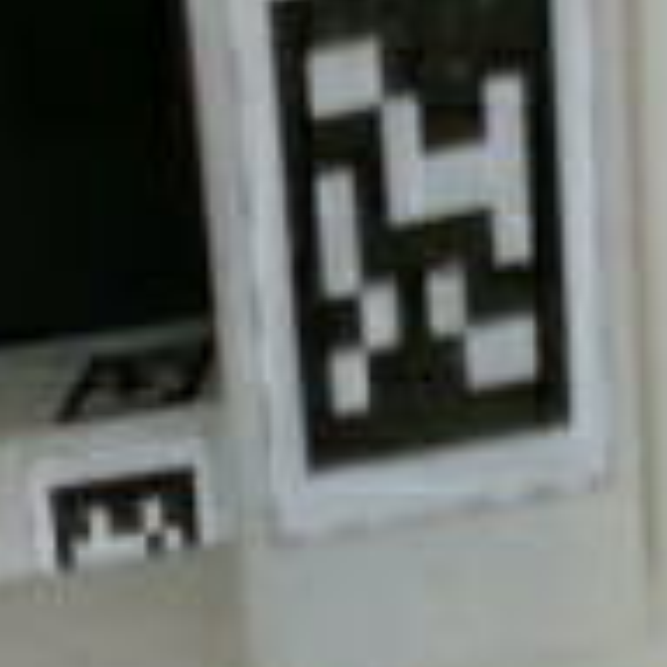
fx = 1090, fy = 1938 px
Can you tell if the surface at (288,531) is more than 11 cm away from the camera?
1) No 2) Yes
Answer: 1)
Guess how far the surface at (385,121) is from the lens.
1) 5 cm 2) 8 cm 3) 2 cm 4) 3 cm
Answer: 2)
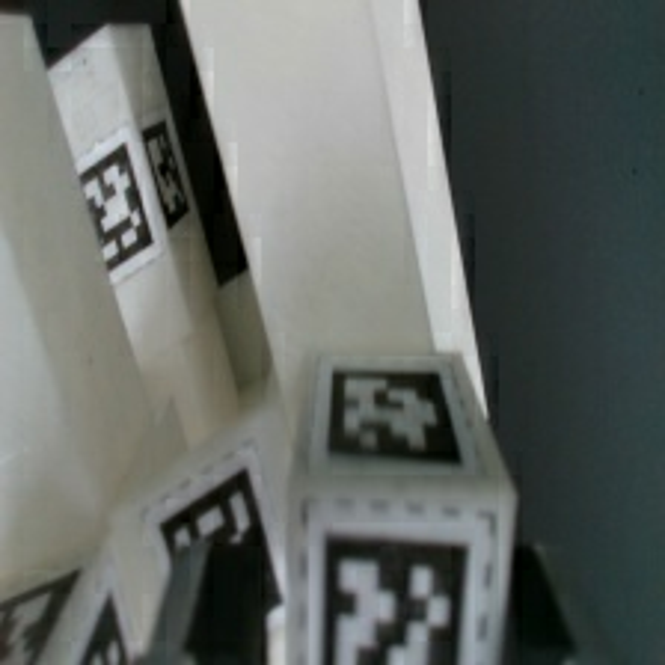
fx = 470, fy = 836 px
Can you tell if the surface at (22,224) is more than 4 cm away from the camera?
1) Yes 2) No
Answer: 1)
Guess how far the surface at (295,485) is from the lens. Round it.
Answer: 6 cm
